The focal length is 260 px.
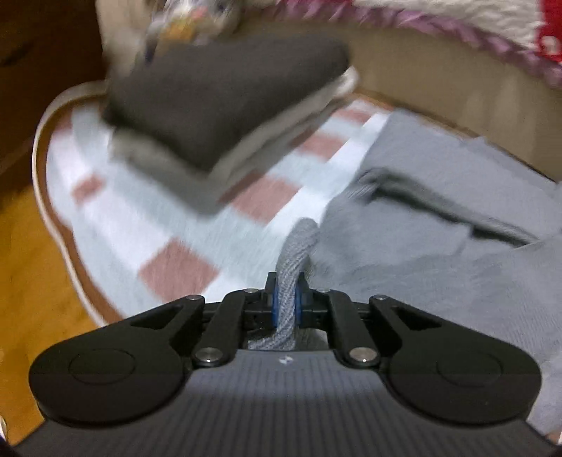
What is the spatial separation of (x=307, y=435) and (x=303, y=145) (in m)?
0.35

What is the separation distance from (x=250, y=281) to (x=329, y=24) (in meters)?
0.55

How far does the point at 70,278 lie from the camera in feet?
0.68

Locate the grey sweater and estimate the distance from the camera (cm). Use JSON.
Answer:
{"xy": [438, 246], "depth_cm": 20.0}

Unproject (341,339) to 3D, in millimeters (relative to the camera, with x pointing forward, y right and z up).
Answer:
(67, 16, -33)

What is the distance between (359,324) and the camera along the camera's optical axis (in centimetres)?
7.5

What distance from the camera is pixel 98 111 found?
389 millimetres

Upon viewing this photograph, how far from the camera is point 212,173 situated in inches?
10.96

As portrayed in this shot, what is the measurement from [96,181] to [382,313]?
402 mm

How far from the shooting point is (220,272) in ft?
0.73

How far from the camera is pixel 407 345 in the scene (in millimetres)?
63

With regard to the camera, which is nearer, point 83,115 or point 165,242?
point 165,242

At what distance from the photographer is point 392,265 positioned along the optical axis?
7.36 inches

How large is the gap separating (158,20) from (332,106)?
465 mm

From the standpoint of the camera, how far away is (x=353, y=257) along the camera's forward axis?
19.9cm

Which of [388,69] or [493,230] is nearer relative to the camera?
[493,230]

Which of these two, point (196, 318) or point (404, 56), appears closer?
point (196, 318)

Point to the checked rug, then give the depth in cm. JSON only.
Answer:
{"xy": [147, 225], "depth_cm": 26.0}

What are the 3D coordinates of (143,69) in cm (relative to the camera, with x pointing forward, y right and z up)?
(28.3, -19.5, 20.7)
